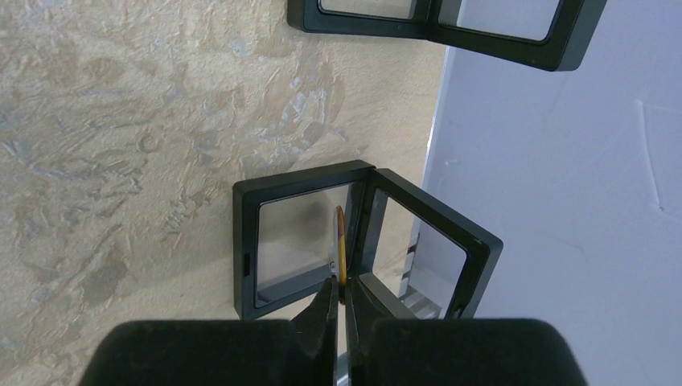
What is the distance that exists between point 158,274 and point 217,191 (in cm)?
3.9

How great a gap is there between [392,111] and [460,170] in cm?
10.1

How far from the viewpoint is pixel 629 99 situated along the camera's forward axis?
17.4cm

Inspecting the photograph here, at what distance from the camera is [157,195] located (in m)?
0.121

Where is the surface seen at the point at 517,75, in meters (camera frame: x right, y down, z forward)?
(0.102, -0.073, 0.208)

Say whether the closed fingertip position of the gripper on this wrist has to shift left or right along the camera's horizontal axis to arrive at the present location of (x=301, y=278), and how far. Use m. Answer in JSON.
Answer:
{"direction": "left", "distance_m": 0.022}

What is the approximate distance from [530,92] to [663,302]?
136 mm

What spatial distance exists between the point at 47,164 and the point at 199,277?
70 millimetres

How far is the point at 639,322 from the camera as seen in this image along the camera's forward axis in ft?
0.649

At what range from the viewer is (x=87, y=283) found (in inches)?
4.66

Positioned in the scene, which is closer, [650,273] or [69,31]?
[69,31]

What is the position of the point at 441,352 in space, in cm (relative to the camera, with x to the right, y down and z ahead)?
(0.9, 1.4, 3.1)

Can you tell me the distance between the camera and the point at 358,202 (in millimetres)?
179

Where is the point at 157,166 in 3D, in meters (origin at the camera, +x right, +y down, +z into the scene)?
(-0.064, -0.010, 0.117)

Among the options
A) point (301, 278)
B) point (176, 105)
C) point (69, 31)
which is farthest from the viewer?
point (301, 278)

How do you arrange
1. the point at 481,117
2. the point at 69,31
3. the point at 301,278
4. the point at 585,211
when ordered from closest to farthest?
1. the point at 69,31
2. the point at 301,278
3. the point at 585,211
4. the point at 481,117

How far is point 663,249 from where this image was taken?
0.180 m

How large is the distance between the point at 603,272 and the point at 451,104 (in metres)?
0.140

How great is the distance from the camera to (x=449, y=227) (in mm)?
130

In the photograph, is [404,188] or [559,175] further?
[559,175]

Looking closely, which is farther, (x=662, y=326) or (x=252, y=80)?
(x=662, y=326)

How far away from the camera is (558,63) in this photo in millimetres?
100

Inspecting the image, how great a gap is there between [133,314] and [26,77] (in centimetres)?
9.0

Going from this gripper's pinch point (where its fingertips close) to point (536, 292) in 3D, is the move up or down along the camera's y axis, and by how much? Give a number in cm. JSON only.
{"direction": "down", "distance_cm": 3.1}

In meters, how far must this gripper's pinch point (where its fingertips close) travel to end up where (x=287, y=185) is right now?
0.047

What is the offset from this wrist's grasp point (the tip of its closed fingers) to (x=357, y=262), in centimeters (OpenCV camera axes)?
(0.8, 0.0, 4.8)

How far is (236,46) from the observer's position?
0.380ft
